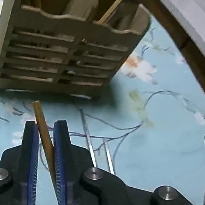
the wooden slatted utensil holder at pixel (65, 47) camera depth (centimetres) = 22
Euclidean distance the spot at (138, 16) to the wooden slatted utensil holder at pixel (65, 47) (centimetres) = 10
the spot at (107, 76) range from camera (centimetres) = 28
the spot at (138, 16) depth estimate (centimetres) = 26
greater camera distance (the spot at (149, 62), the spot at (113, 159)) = spot at (149, 62)
